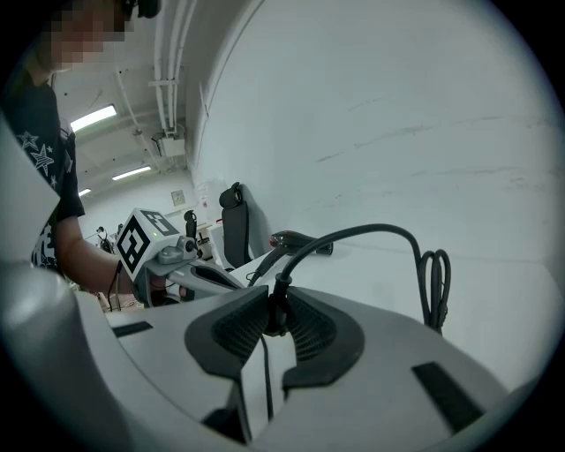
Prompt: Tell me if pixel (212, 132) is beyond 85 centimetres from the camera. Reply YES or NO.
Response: YES

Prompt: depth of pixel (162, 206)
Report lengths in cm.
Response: 354.5 centimetres

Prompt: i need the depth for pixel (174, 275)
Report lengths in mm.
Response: 124 millimetres

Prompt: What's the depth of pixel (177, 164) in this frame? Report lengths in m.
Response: 3.716 metres

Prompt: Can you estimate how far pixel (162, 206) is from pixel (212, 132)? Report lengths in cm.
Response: 394.0 centimetres

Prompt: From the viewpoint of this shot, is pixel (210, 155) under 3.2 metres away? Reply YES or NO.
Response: YES

